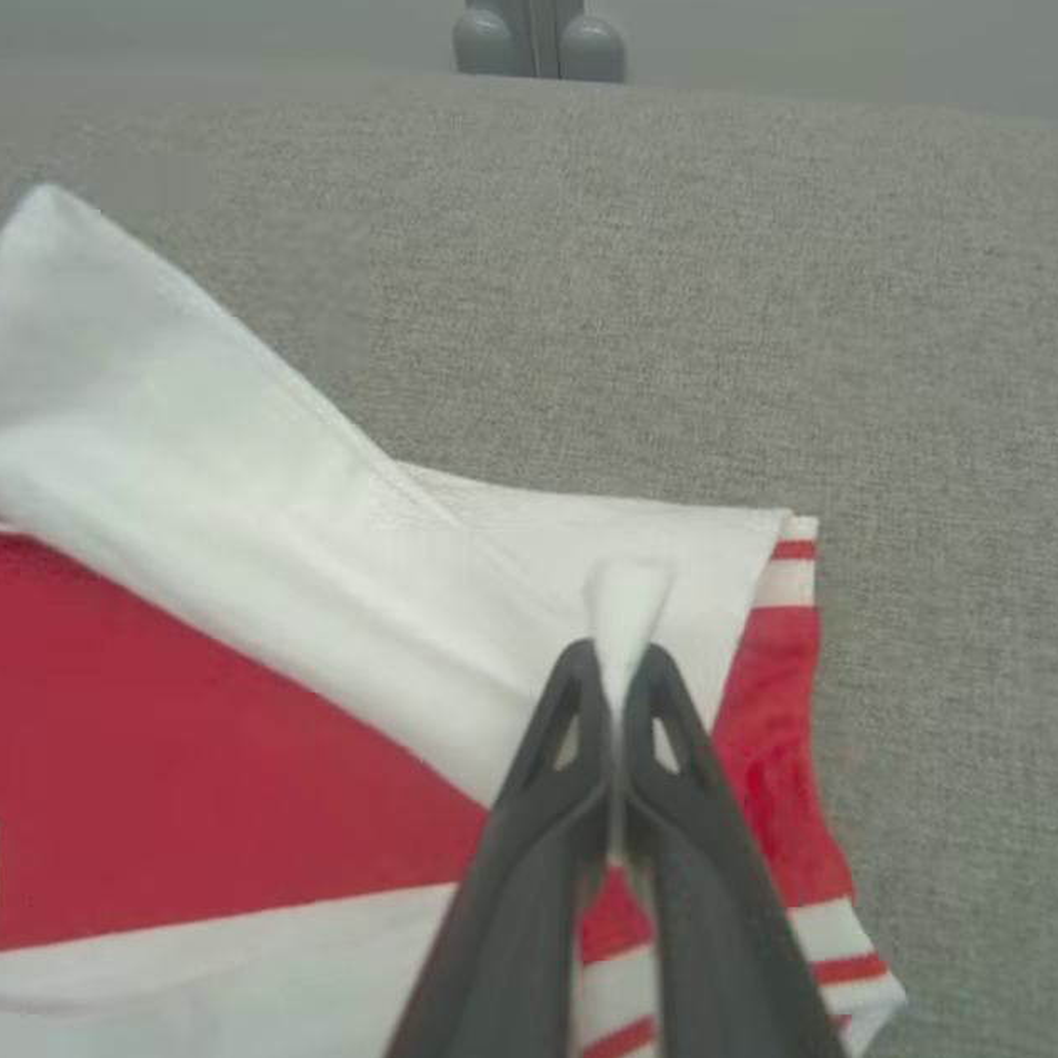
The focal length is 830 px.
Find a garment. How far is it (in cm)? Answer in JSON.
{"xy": [12, 666], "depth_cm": 15.6}
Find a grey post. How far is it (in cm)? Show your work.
Pixel: (537, 37)
Edges: (453, 39), (621, 39)
Span in the image = 621 - 453 = 168 px
Real span ≈ 10.6 cm
Depth = focal length × real span / span in the image = 830 × 10.6 / 168 = 52.4 cm
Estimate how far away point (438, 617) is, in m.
0.14
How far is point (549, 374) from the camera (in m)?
0.19
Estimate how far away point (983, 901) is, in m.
0.14
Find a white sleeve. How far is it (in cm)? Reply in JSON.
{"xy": [181, 480], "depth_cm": 13.8}
